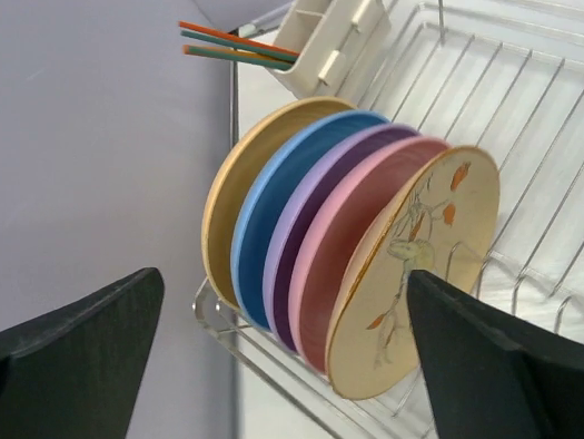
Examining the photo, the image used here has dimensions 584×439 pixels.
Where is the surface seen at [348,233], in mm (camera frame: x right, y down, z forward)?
(34, 8, 261)

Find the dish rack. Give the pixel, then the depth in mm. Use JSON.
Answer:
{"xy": [572, 120], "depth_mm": 401}

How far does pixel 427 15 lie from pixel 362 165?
327mm

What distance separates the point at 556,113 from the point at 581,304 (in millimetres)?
181

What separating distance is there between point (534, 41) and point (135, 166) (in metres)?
0.423

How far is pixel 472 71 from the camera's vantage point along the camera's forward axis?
45.5cm

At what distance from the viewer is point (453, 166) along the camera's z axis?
11.13 inches

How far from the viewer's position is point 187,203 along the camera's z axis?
1.634 ft

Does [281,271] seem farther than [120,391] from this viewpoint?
Yes

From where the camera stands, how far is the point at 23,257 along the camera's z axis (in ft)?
1.032

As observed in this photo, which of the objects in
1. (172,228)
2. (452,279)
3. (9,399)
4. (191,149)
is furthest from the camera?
(191,149)

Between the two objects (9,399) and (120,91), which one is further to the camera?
(120,91)

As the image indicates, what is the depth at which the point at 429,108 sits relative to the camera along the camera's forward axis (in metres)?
0.458

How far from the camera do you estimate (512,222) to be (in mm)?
399

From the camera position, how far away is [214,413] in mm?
470

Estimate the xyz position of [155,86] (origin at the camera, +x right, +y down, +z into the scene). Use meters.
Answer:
(-0.150, -0.146, 0.481)

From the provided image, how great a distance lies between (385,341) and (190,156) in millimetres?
317

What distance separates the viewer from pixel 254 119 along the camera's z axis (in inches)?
22.48
